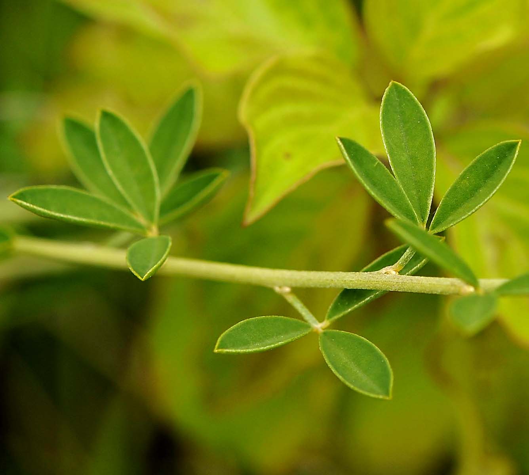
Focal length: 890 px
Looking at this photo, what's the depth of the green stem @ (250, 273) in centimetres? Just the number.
12.6
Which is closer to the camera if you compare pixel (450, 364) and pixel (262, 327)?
pixel (262, 327)
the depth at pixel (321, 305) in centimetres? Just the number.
17.9
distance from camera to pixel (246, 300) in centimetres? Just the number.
18.6
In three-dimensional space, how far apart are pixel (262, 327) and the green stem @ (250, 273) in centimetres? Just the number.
1.3
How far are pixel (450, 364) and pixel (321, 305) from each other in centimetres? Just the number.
2.8
